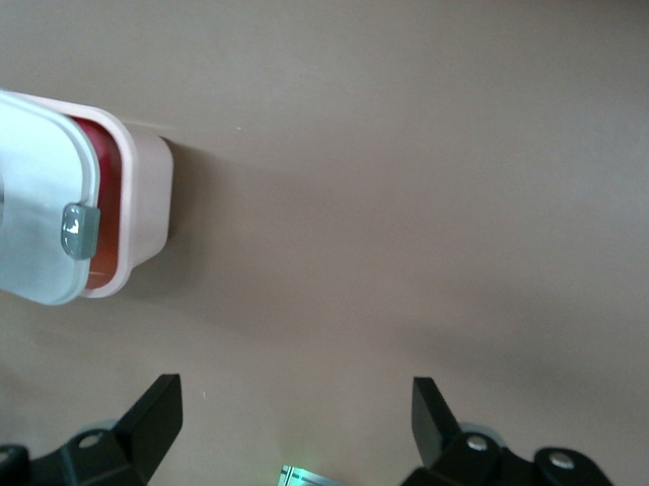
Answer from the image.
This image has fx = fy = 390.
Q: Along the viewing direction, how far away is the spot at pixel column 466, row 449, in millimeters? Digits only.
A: 103
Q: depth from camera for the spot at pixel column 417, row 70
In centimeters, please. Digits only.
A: 51.6
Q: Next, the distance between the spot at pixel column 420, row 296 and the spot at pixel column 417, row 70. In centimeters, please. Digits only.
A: 31.4
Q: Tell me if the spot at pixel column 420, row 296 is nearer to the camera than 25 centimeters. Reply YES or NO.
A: NO
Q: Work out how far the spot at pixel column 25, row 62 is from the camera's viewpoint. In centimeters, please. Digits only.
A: 59.8
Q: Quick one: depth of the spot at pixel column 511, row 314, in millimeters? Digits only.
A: 565
